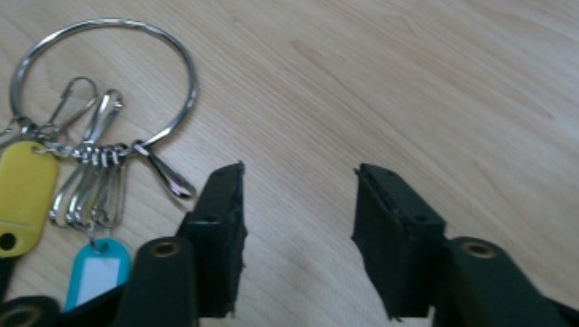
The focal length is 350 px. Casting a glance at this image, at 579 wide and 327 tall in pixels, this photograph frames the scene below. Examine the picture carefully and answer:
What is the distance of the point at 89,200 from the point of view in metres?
0.144

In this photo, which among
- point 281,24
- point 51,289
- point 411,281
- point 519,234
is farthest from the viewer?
point 281,24

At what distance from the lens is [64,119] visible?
0.523 ft

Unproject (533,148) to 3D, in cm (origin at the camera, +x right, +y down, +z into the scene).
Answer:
(13.2, -0.8, 19.3)

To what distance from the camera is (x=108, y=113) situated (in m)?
0.164

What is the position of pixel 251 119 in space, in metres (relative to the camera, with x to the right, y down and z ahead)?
(-0.019, -0.022, 0.175)

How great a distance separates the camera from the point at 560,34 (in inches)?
9.17

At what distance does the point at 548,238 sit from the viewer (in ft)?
0.565

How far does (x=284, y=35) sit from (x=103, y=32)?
9.9cm

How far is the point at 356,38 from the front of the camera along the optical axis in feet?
0.678

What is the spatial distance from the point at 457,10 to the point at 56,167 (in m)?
0.249

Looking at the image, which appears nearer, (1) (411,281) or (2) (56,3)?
(1) (411,281)

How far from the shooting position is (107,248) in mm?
136

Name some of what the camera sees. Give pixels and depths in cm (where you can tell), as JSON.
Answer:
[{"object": "yellow tag", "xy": [16, 189], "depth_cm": 13.3}, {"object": "blue tag", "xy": [95, 272], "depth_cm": 13.2}, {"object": "large steel ring", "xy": [107, 67]}]

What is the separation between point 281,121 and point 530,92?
0.150 m

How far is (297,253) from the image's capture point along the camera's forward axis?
0.497 ft

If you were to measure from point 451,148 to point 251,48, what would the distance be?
0.395 ft

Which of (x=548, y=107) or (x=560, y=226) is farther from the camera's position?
(x=548, y=107)
